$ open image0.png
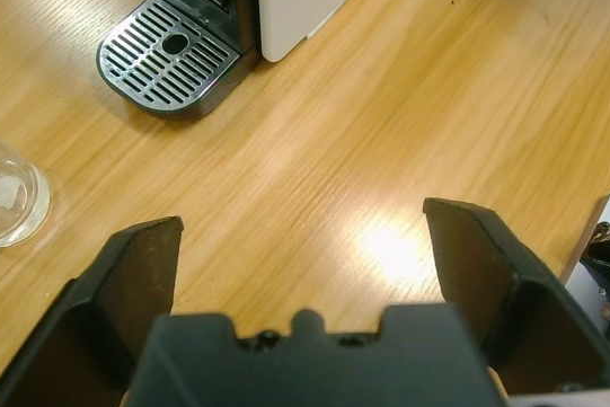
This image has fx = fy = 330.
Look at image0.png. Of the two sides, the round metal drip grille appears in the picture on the left.
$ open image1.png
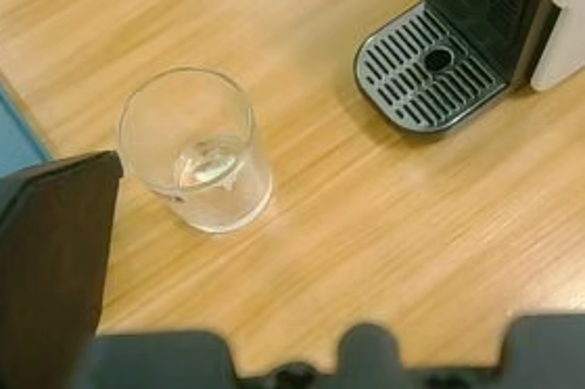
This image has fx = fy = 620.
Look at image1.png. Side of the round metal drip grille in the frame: right.
